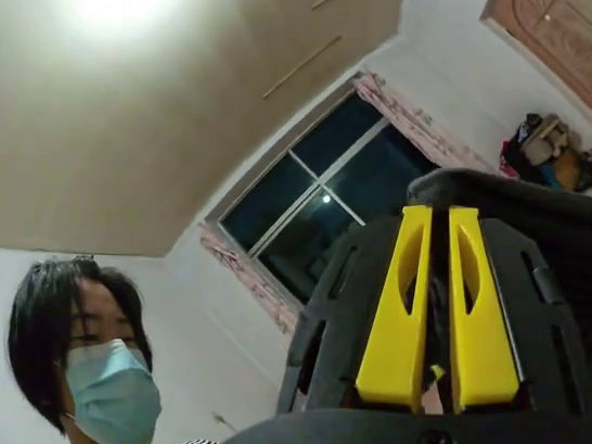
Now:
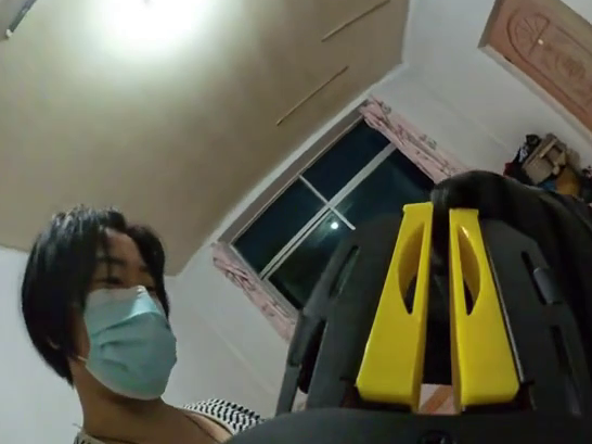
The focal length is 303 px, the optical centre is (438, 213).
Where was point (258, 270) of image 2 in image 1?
[247, 249]
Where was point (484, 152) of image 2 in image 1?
[481, 130]
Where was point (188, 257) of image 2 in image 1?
[174, 239]
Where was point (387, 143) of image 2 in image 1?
[380, 117]
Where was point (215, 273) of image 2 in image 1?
[203, 253]
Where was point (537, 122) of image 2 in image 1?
[539, 100]
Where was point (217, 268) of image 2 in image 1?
[205, 248]
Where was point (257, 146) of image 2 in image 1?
[244, 120]
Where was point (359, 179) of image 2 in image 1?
[351, 153]
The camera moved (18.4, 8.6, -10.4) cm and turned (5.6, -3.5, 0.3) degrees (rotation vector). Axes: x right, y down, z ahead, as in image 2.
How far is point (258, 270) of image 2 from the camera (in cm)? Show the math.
Match in image 1: (247, 249)
Lens distortion: too large to triangulate
Depth ≈ 385.7 cm
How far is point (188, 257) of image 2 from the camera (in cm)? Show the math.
Match in image 1: (174, 239)
Lens distortion: too large to triangulate
Depth ≈ 344.1 cm
